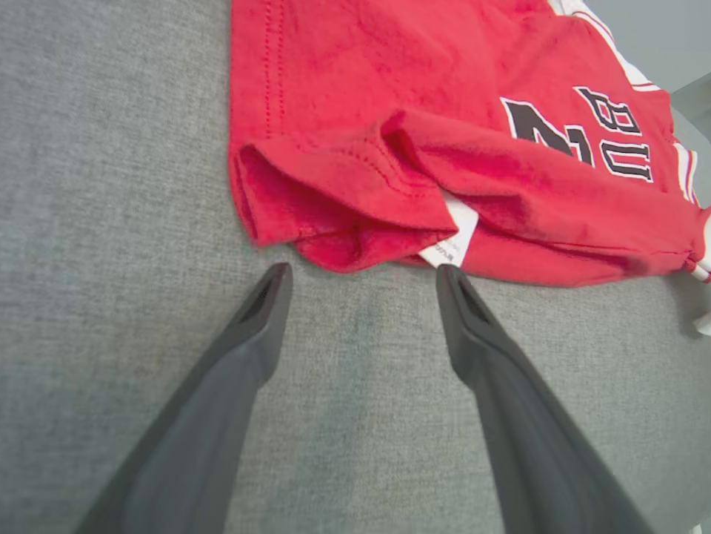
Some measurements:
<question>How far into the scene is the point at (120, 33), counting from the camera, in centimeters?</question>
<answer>10.2 cm from the camera.</answer>
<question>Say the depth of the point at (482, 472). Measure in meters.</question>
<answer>The point at (482, 472) sits about 0.142 m away.</answer>
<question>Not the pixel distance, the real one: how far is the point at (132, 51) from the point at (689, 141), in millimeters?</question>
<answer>That's roughly 552 mm.</answer>
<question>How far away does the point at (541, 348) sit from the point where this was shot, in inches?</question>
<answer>The point at (541, 348) sits about 6.4 in away.</answer>
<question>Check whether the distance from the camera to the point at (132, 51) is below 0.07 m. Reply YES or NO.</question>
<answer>NO</answer>
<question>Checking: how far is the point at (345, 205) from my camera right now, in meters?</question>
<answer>I'd estimate 0.105 m.</answer>
